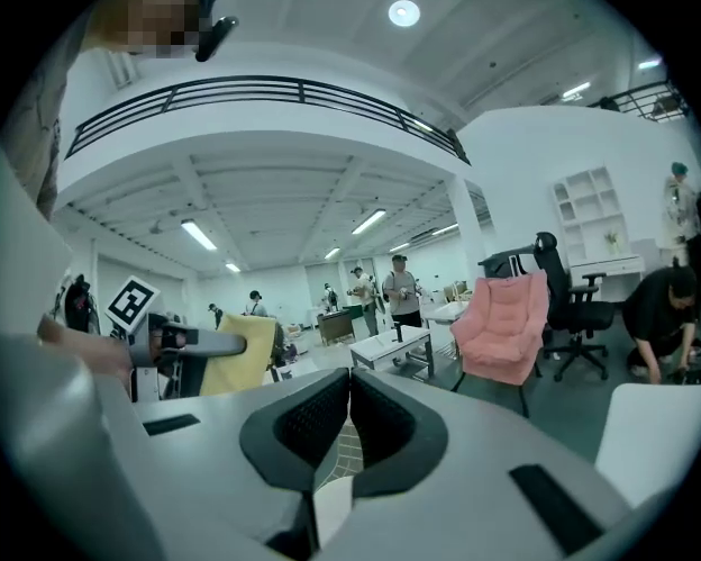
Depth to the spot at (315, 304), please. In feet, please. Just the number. 17.9
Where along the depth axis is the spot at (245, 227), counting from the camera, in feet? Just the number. 9.8
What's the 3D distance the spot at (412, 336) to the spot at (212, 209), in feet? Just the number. 9.7
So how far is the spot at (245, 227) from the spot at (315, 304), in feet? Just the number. 10.5
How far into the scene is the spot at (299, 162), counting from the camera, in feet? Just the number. 5.9
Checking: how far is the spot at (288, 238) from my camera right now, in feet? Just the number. 13.6
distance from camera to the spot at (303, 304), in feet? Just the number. 18.4
